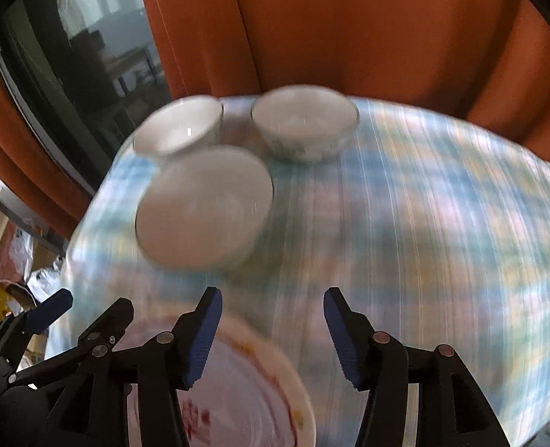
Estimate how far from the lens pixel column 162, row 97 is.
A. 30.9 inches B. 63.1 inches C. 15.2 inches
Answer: B
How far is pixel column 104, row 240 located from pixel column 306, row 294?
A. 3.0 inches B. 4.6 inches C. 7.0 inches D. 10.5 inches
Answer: D
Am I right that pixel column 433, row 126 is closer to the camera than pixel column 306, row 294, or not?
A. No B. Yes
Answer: A
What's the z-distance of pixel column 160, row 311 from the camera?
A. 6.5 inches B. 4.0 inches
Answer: A
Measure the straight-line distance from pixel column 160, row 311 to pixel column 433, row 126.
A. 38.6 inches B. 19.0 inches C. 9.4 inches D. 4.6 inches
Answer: B
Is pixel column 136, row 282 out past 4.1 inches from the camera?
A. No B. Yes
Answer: B
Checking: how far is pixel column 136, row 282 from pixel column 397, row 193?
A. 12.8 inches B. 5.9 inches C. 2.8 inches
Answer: A
